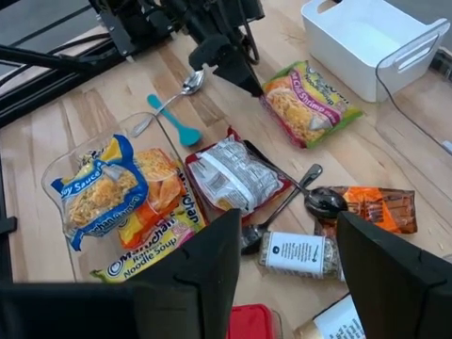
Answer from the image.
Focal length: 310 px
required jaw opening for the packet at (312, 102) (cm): 10.0
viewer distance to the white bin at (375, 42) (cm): 53.6
